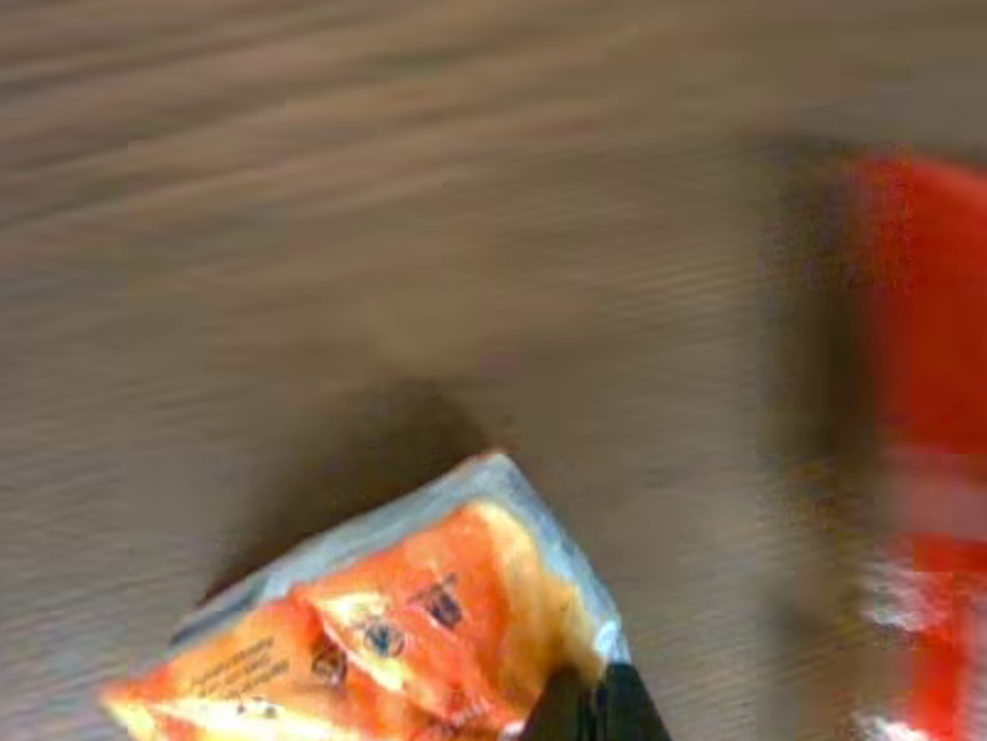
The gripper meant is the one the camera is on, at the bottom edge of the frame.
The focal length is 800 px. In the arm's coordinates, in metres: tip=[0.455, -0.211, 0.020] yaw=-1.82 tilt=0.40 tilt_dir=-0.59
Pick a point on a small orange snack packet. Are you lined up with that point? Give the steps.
Small orange snack packet: pixel (369, 683)
Spot straight below the gripper: (569, 630)
Error right in the image ~ -0.027 m
Error up in the image ~ 0.001 m
Image right, in the arm's axes = (cos(yaw), sin(yaw)) = (cos(-1.82), sin(-1.82)) = (-0.247, -0.969)
Image up, in the arm's axes = (-sin(yaw), cos(yaw)) = (0.969, -0.247)
Move = error right * image right + error up * image up = -0.027 * (-0.247, -0.969) + 0.001 * (0.969, -0.247) = (0.008, 0.026) m
Goal = tip + move = (0.455, -0.211) + (0.008, 0.026) = (0.463, -0.185) m
Length of the move = sqrt(0.008**2 + 0.026**2) = 0.027 m
Lined up (within 0.02 m)? 0.027 >= 0.02, so no
